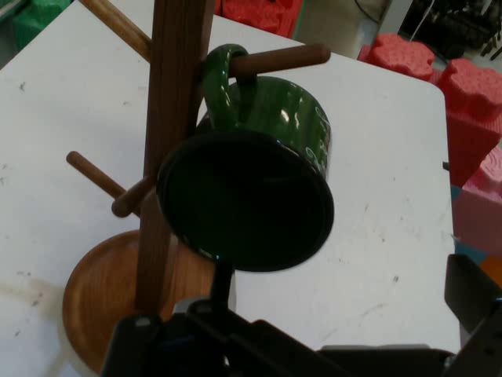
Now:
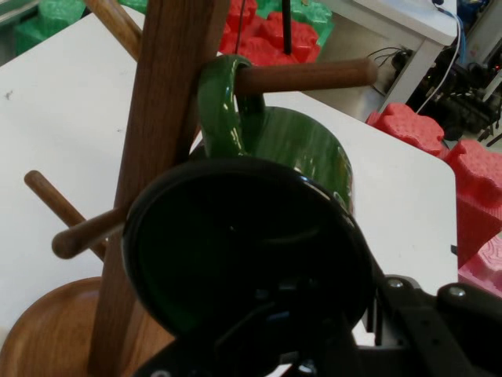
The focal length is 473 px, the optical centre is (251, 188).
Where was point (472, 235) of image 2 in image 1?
[471, 150]
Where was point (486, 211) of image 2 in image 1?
[482, 126]
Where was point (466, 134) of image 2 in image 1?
[467, 51]
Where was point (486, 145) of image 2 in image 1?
[489, 59]
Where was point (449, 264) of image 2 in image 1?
[441, 180]
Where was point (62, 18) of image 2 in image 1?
[54, 3]
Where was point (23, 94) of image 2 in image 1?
[35, 84]
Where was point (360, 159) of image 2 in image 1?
[351, 95]
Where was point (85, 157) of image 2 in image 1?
[100, 132]
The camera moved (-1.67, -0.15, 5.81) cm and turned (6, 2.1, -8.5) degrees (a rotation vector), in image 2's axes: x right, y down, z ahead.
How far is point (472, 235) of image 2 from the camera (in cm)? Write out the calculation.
In image 1: (471, 150)
Lens distortion: small
With the camera's turn undone = (471, 150) rotated by (-6, -2.1, 8.5) degrees = (450, 231)
Parallax in x = 450 − 472 = -22 px
Pixels from centre = 450 − 251 = 199 px
Depth = (focal length × move right − pixels from centre × move ahead) ÷ parallax = (473 × (-1.67) − 199 × 5.81) ÷ (-22) = (-789.91 − 1156.19) ÷ (-22) = -1946.1 ÷ (-22) = 88.5 cm
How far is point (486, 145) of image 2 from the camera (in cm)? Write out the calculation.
In image 1: (489, 59)
Lens distortion: small
With the camera's turn undone = (489, 59) rotated by (-6, -2.1, 8.5) degrees = (476, 146)
Parallax in x = 476 − 486 = -10 px
Pixels from centre = 476 − 251 = 225 px
Depth = (focal length × move right − pixels from centre × move ahead) ÷ parallax = (473 × (-1.67) − 225 × 5.81) ÷ (-10) = (-789.91 − 1307.25) ÷ (-10) = -2097.16 ÷ (-10) = 209.7 cm
